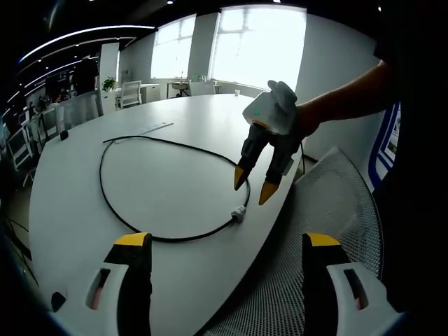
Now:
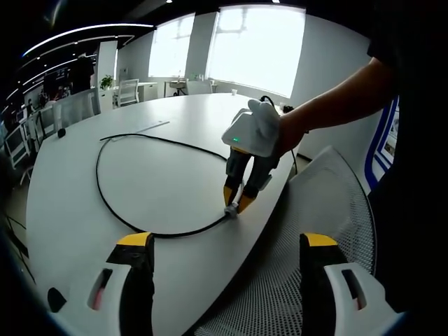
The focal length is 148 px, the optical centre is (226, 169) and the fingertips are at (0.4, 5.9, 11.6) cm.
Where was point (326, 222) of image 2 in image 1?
[332, 225]
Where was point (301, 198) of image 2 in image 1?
[307, 200]
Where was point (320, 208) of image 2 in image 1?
[326, 210]
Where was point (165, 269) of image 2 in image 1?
[169, 274]
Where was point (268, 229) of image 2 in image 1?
[275, 232]
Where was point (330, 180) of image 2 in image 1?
[335, 181]
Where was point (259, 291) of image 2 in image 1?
[266, 293]
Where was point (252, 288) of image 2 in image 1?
[259, 291]
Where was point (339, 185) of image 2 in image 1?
[344, 186]
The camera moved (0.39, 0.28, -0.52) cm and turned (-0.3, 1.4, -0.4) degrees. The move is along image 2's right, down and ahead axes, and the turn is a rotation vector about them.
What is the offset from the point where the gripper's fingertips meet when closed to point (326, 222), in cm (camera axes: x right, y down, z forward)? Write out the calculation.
Same point in image 1: (332, 225)
Lens distortion: too large to triangulate
Estimated depth ≈ 19.2 cm
Right of the camera ≈ 16.5 cm
Down from the camera ≈ 8.8 cm
Offset = (right, down, depth) - fingertips = (16.5, 8.8, 19.2) - (0.4, 5.9, 11.6) = (16.1, 2.9, 7.6) cm
If I closed now, would that point be between the fingertips? no
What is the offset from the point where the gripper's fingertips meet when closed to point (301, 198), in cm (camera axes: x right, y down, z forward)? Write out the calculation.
Same point in image 1: (307, 200)
Lens distortion: too large to triangulate
Estimated depth ≈ 30.2 cm
Right of the camera ≈ 17.0 cm
Down from the camera ≈ 6.6 cm
Offset = (right, down, depth) - fingertips = (17.0, 6.6, 30.2) - (0.4, 5.9, 11.6) = (16.6, 0.7, 18.6) cm
If I closed now, would that point be between the fingertips? no
